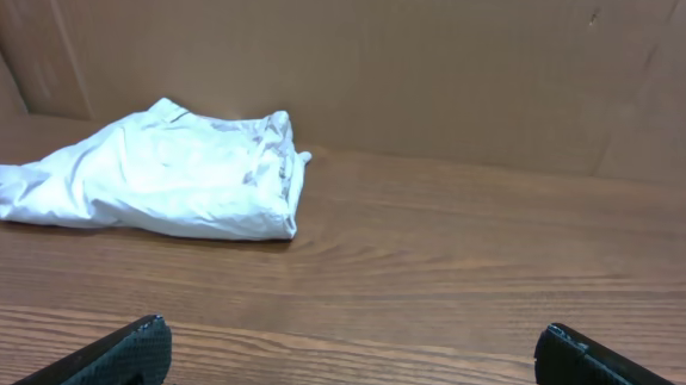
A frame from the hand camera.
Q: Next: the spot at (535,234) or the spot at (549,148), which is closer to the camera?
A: Between the spot at (549,148) and the spot at (535,234), the nearer to the camera turns out to be the spot at (535,234).
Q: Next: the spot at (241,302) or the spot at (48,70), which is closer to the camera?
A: Between the spot at (48,70) and the spot at (241,302), the nearer to the camera turns out to be the spot at (241,302).
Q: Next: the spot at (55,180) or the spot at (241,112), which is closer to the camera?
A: Between the spot at (241,112) and the spot at (55,180), the nearer to the camera turns out to be the spot at (55,180).
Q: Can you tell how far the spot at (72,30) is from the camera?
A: In this image, the depth of the spot at (72,30) is roughly 562 millimetres.
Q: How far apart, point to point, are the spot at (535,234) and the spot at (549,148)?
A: As the crow flies, the spot at (535,234) to the spot at (549,148) is 207 millimetres.
